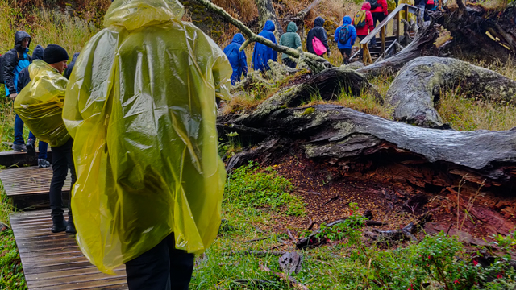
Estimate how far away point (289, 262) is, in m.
4.109
